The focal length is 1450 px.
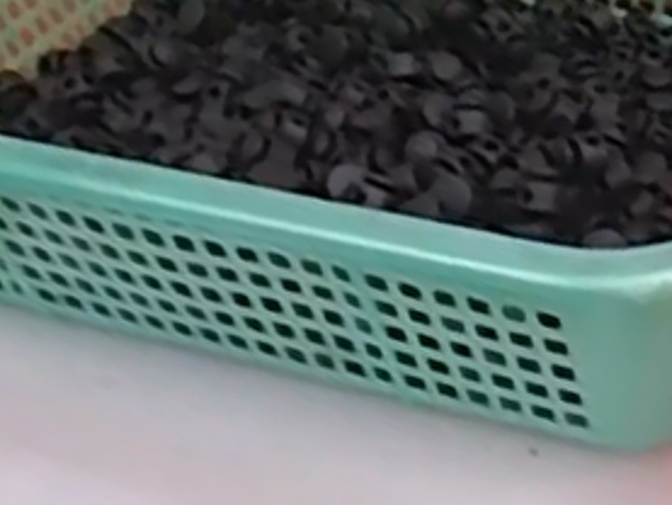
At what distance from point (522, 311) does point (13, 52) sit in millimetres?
321

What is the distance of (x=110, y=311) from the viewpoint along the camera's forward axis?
20.18 inches

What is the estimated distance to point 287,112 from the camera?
54.3cm

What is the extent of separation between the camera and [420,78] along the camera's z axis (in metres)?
0.576

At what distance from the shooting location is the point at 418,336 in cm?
43.7

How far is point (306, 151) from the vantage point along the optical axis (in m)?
0.528

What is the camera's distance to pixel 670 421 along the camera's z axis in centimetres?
43.3

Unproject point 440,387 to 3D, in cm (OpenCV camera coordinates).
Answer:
(3.2, 4.2, 45.2)

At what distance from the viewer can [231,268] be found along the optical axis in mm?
452

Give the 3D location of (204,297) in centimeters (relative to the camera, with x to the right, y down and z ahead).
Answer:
(-4.0, 1.4, 47.2)

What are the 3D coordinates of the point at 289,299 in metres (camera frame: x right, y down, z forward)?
(-0.013, 0.014, 0.455)

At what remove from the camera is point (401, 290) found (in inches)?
16.52

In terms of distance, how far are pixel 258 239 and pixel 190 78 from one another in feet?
0.657

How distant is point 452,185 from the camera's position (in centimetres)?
49.5
